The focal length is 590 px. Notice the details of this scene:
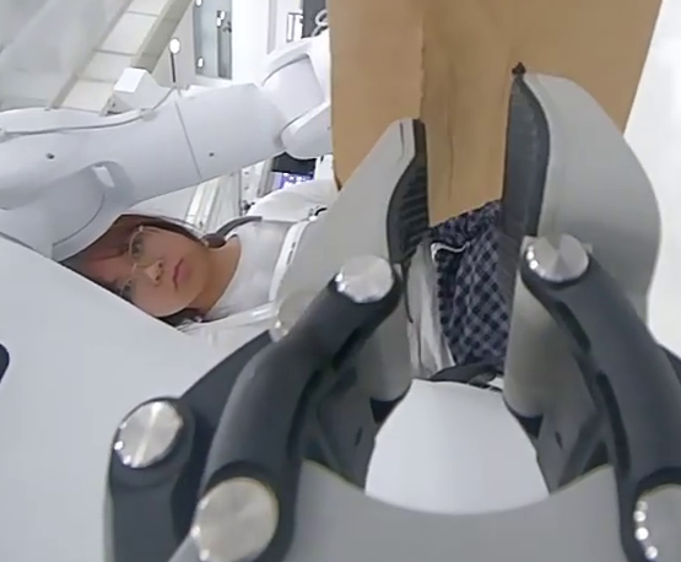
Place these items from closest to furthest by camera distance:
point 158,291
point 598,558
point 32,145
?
point 598,558 < point 32,145 < point 158,291

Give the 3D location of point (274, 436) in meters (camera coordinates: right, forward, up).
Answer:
(-0.007, 0.076, -0.017)

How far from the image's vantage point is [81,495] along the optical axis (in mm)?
423

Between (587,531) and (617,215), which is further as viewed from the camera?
(617,215)

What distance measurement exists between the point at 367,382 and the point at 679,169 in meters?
0.366

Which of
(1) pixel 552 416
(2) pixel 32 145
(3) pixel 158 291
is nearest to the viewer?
(1) pixel 552 416

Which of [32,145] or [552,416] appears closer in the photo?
[552,416]

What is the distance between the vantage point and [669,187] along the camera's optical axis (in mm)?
379

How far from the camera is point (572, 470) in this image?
8.2 centimetres

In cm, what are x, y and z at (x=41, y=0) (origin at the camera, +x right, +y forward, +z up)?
(-258.0, 506.8, 235.0)

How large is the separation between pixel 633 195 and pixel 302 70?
19.51 inches

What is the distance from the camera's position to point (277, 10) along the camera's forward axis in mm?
5611

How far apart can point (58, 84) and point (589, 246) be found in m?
6.272

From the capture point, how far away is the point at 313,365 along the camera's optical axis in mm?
85

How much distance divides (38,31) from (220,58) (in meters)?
1.617

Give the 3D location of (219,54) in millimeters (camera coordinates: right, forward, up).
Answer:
(-1329, 6092, 2328)

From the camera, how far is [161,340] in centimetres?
49.9

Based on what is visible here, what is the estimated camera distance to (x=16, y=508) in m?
0.406

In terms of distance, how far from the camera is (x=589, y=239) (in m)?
0.090

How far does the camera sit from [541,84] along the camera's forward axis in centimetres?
10.3

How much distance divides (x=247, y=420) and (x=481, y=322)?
862 mm

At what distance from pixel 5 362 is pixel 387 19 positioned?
0.378 metres
